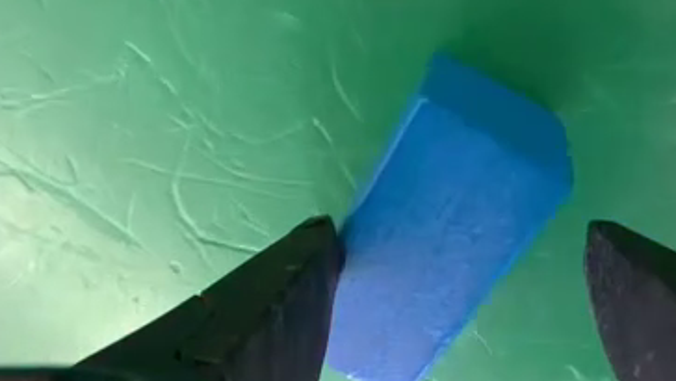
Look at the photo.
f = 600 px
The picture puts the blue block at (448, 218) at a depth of 4 in.
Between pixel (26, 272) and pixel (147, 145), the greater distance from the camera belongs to pixel (26, 272).
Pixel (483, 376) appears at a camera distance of 6 in.
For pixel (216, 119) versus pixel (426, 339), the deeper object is pixel (216, 119).
